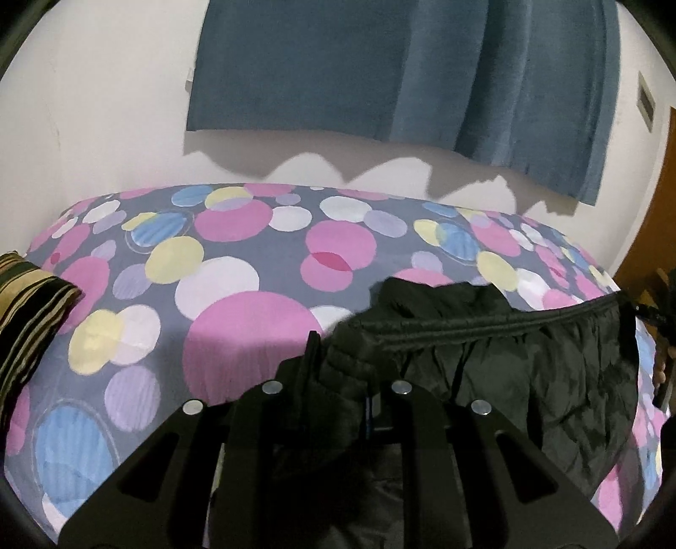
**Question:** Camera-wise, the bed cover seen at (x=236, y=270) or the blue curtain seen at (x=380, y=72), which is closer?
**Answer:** The bed cover

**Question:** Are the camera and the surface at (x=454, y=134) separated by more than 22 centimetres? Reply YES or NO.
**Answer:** YES

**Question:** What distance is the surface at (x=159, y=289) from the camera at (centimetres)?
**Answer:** 29.9 centimetres

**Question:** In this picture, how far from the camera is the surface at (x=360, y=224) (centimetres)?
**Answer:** 47.9 centimetres

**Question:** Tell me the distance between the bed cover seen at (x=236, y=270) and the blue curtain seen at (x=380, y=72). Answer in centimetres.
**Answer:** 46.6 centimetres

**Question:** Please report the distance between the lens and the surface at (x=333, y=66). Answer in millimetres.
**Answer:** 391 millimetres

